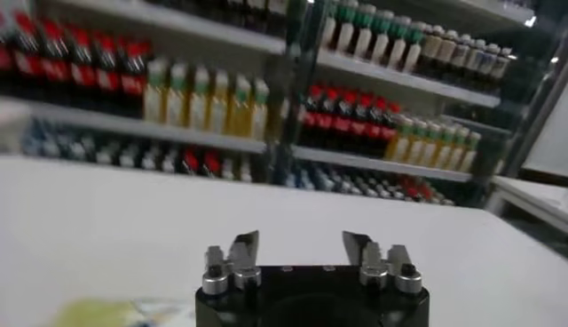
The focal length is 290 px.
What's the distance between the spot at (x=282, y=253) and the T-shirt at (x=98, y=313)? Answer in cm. 22.6 centimeters
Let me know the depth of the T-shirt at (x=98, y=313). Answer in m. 0.271 meters
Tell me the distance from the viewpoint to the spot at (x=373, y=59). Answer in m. 1.095 meters
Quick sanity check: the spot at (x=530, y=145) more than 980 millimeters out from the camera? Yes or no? Yes
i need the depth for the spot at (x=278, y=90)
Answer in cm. 101.9 centimeters
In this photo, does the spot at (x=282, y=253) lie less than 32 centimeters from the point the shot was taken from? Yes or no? No
